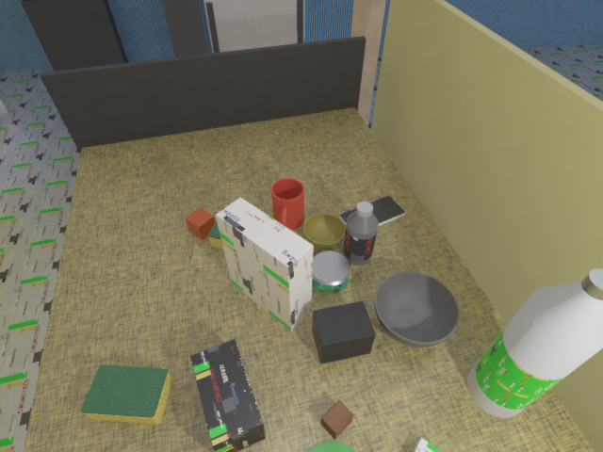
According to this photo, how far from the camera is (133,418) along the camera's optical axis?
579 mm

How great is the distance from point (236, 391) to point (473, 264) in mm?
628

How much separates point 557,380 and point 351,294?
354 millimetres

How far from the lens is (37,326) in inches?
58.91

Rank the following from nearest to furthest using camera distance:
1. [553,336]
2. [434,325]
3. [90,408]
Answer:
[553,336], [90,408], [434,325]

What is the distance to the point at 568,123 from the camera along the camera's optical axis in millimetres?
594

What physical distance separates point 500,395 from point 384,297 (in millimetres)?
237

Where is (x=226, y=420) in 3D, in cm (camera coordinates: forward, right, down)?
(53.1, -10.3, 26.9)

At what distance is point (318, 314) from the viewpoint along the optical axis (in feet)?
2.105

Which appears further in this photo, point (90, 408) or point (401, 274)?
point (401, 274)

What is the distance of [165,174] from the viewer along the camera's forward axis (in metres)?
1.002

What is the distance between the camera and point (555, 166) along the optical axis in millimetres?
633

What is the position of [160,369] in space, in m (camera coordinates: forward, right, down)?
(0.614, -0.225, 0.229)

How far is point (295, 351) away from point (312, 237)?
262 mm

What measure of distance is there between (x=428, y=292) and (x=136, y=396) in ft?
1.725

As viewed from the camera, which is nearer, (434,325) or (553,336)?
(553,336)

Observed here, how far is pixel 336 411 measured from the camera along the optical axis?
0.576 m

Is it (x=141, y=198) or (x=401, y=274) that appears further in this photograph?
(x=141, y=198)

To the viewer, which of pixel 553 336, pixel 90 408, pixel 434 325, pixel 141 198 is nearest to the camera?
pixel 553 336

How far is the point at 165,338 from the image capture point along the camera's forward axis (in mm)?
691

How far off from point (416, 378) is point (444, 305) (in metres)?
0.140

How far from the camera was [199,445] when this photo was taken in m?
0.575

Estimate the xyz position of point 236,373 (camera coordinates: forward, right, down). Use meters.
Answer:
(0.575, -0.098, 0.221)
